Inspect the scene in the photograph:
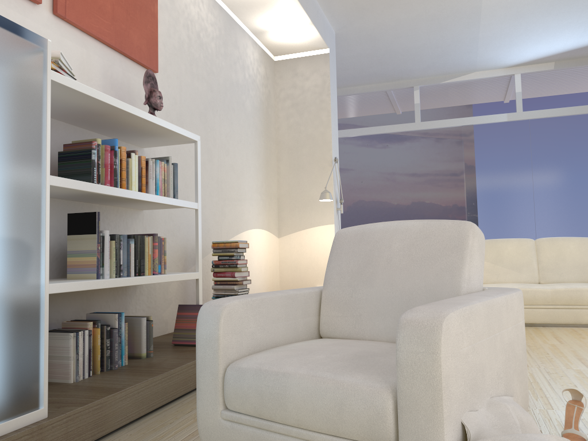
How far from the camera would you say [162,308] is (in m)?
3.78

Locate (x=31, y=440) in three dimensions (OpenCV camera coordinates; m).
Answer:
(-0.89, 0.75, 1.73)

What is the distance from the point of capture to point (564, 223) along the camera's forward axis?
25.0 ft

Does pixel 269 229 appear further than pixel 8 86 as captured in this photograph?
Yes

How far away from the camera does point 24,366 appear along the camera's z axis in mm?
1748

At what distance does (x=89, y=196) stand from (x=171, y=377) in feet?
3.46

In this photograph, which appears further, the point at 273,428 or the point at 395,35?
the point at 395,35

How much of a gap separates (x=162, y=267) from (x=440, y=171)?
12.6 metres

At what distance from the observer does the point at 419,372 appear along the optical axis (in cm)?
129

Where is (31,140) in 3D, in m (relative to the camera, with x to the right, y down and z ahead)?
(-0.94, -0.29, 1.82)

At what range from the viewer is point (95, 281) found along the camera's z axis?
243cm

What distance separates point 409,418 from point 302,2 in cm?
474

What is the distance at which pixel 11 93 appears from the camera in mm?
1745

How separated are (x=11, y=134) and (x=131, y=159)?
110 cm

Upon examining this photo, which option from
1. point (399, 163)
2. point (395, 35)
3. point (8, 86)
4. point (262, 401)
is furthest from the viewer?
point (399, 163)

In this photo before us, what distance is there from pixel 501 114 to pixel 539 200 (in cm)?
145

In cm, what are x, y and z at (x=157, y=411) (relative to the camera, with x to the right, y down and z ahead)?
(-65, 91, 243)

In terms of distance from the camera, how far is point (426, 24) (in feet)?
21.0

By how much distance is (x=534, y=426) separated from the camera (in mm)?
1578

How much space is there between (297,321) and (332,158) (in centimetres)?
425

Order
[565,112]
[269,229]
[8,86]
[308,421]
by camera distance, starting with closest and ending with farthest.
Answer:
1. [308,421]
2. [8,86]
3. [269,229]
4. [565,112]

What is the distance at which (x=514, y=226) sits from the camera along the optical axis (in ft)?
25.7

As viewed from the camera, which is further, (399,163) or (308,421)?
(399,163)
